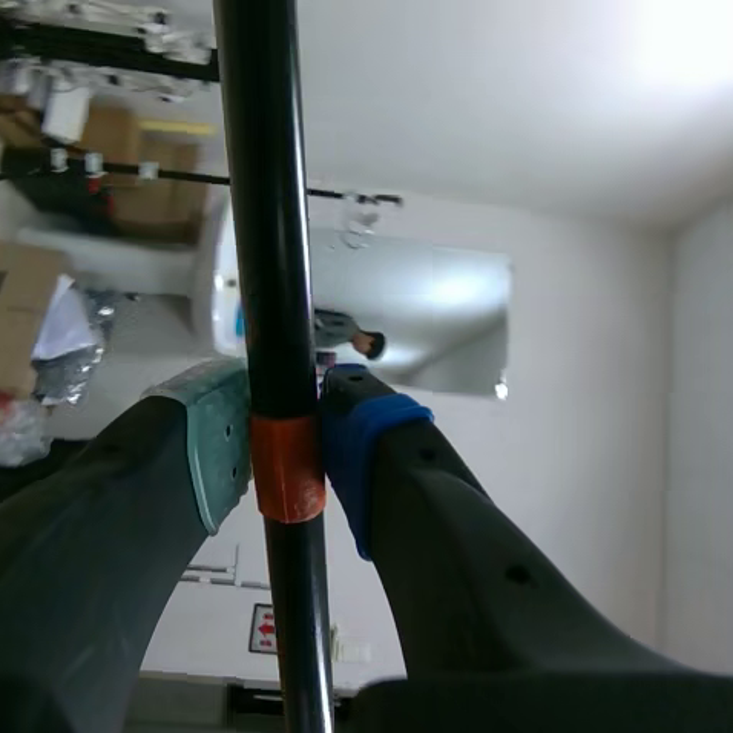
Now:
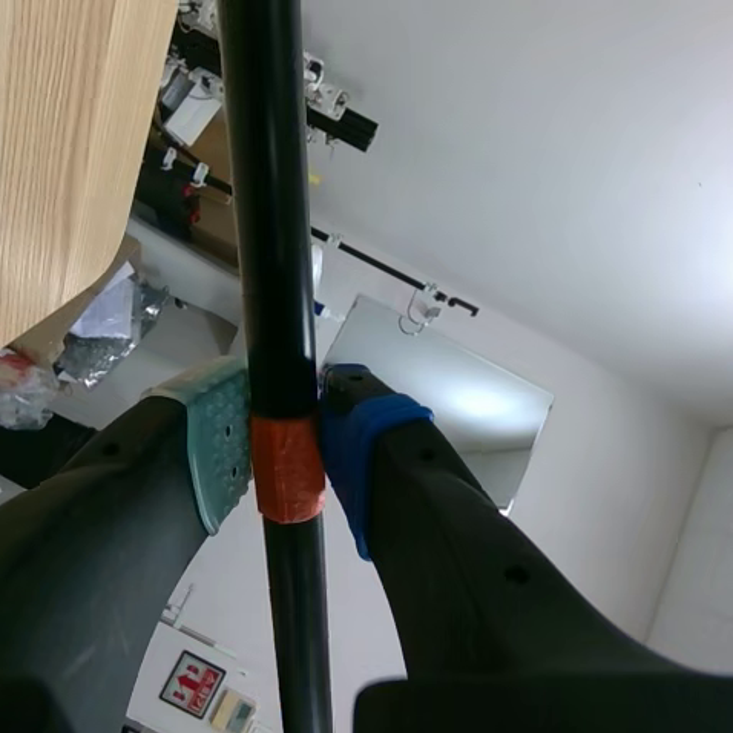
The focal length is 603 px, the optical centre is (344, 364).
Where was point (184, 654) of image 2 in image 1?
[257, 606]
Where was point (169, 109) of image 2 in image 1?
[40, 111]
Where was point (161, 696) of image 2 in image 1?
[250, 648]
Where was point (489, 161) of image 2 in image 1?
[365, 51]
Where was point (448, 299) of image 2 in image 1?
[372, 199]
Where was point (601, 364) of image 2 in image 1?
[547, 211]
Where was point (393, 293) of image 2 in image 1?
[331, 214]
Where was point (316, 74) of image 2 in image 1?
[165, 25]
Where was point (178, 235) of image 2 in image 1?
[106, 233]
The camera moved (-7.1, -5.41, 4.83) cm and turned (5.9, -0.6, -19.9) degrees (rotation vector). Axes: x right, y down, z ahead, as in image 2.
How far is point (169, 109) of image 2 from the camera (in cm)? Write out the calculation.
Same point in image 1: (40, 111)
Lens distortion: small
Without the rotation = (40, 111) rotated by (-5.9, 0.6, 19.9) degrees = (150, 99)
Shift in x = 150 - 169 = -19 px
Pixels from centre = 150 - 344 = -194 px
Depth = (focal length * move right - pixels from centre * move ahead) / shift = (603 * (-7.1) - (-194) * 4.83) / (-19) = (-4281.3 - (-937.02)) / (-19) = -3344.28 / (-19) = 176.0 cm
